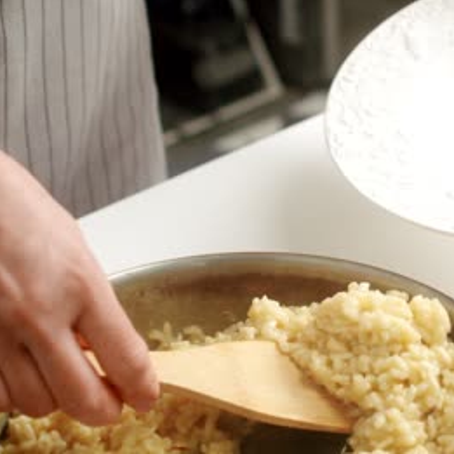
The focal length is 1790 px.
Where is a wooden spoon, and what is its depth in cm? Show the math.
Position in the image: (249, 383)
Edge pixels: (89, 355), (350, 418)
Apparent size = √((350 - 89)² + (418 - 355)²) = 268 px
Real size ≈ 15.0 cm
Distance = focal length × real size / apparent size = 1790 × 15.0 / 268 = 100.2 cm
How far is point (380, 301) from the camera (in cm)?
100.0
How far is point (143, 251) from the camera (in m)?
1.175
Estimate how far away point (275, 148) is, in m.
1.265
